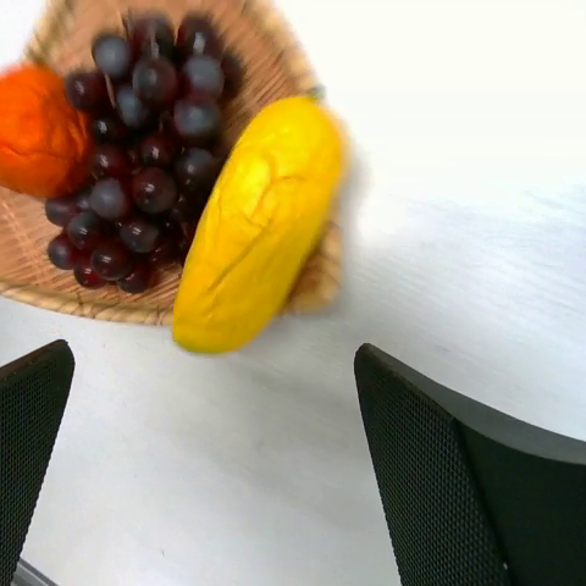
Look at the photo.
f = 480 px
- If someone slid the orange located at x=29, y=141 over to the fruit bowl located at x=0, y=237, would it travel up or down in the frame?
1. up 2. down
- 2. down
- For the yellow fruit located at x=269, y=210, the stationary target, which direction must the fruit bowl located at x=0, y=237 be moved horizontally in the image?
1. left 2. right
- 2. right
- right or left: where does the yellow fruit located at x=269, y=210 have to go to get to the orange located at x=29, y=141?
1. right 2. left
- 2. left
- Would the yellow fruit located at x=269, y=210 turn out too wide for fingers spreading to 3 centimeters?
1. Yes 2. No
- 1. Yes
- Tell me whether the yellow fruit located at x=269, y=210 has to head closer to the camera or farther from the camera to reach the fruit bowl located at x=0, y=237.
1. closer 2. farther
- 2. farther
